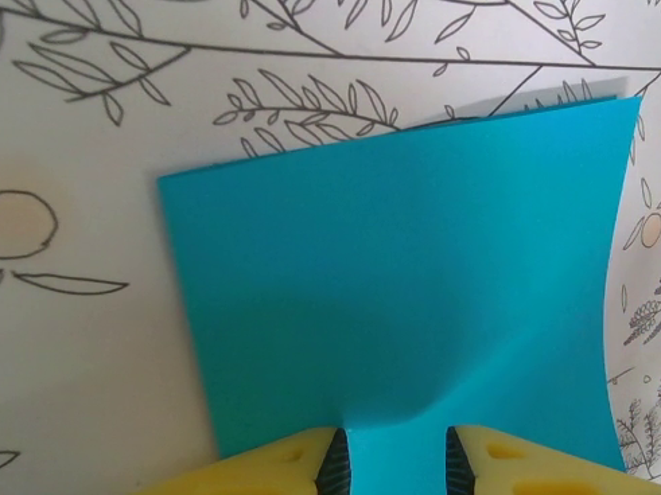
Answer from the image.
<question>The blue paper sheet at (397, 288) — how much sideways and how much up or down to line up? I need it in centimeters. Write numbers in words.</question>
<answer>Right by zero centimetres; up by three centimetres</answer>
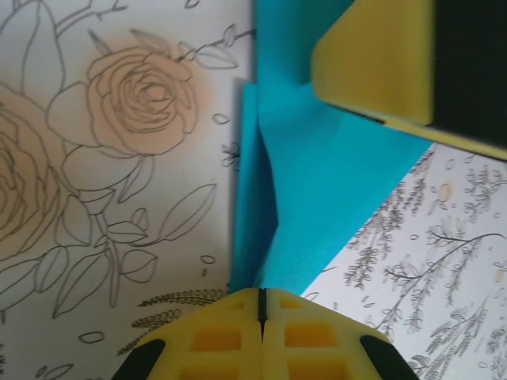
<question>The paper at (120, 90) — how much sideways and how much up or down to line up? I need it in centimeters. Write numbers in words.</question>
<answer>Left by three centimetres; up by six centimetres</answer>
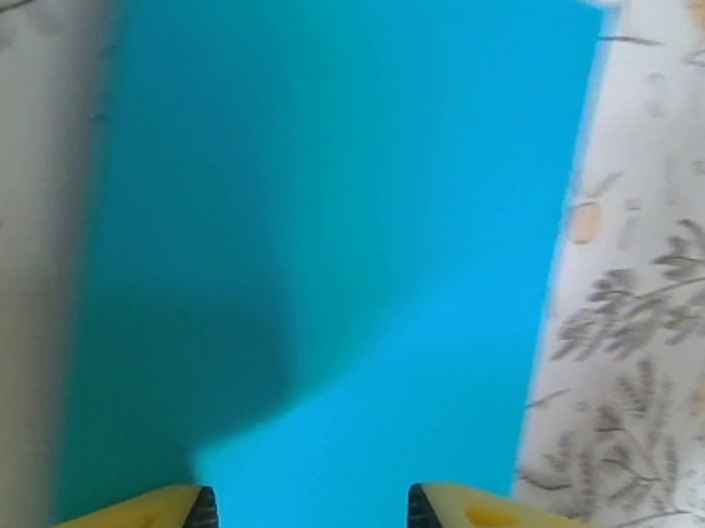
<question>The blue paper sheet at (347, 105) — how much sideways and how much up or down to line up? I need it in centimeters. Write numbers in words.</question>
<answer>Right by one centimetre; up by five centimetres</answer>
